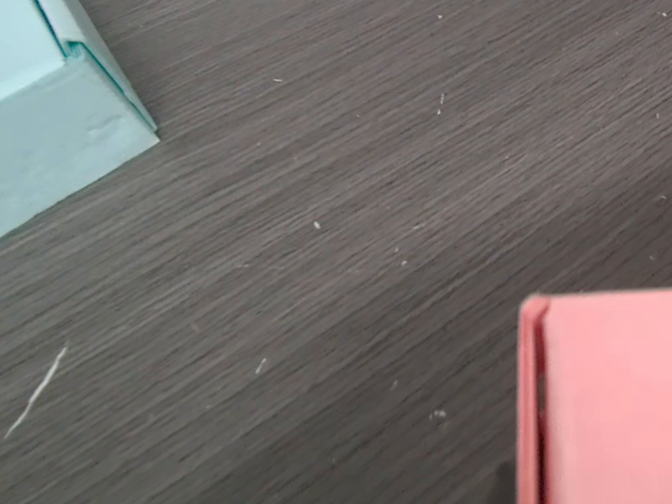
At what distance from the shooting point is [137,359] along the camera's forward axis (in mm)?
198

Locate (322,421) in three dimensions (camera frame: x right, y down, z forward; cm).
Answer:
(-0.1, 4.2, 17.2)

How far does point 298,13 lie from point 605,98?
0.130 meters

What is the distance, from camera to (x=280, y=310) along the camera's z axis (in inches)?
7.48

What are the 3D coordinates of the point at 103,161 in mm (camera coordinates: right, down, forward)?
(-72, -31, 228)

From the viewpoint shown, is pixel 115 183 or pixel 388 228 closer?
pixel 388 228

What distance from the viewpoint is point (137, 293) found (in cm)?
20.8

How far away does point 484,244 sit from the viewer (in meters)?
0.177

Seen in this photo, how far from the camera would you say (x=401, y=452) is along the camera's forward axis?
162 mm

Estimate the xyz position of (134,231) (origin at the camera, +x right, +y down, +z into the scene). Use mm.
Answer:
(-60, -8, 218)

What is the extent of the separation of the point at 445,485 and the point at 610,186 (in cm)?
9.7

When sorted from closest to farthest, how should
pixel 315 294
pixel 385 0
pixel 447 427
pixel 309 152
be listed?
pixel 447 427 < pixel 315 294 < pixel 309 152 < pixel 385 0

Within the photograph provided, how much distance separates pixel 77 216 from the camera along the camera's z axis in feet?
0.746

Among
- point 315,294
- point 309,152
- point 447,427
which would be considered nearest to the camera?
point 447,427

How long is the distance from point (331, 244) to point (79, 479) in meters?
0.083

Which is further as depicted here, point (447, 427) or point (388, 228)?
point (388, 228)

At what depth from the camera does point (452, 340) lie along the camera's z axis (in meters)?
0.168

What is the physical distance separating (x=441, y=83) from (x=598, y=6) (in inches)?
2.83

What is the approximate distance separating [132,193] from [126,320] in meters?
0.043

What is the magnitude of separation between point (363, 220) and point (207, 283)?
0.049m

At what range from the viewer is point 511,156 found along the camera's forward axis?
0.186 metres

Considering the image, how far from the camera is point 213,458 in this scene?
0.178 metres

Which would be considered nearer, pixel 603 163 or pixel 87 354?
pixel 603 163
